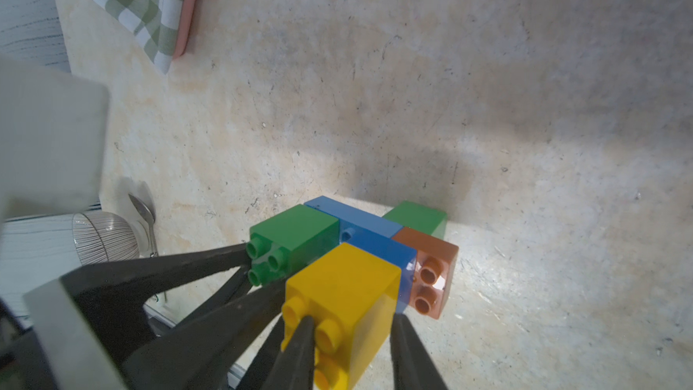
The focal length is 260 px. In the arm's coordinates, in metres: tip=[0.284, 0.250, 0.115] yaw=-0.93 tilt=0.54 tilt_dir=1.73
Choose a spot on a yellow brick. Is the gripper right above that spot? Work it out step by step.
Yellow brick: at (343, 283)
Where the gripper would land: (359, 320)
Gap right in the picture: about -0.007 m
Gap up in the picture: about 0.013 m
Picture right, in the arm's axes = (cos(yaw), sin(yaw)) = (cos(-0.93), sin(-0.93)) = (0.598, -0.802)
Picture up, in the arm's axes = (-sin(yaw), cos(yaw)) = (0.802, 0.598)
Move = gap right * picture right + gap up * picture up = -0.007 * (0.598, -0.802) + 0.013 * (0.802, 0.598) = (0.006, 0.013) m
Target = tip + move = (0.284, 0.250) + (0.006, 0.013) = (0.290, 0.263) m
Distance to move = sqrt(0.006^2 + 0.013^2) = 0.014 m
Lined up (within 0.02 m)? 0.014 < 0.02, so yes
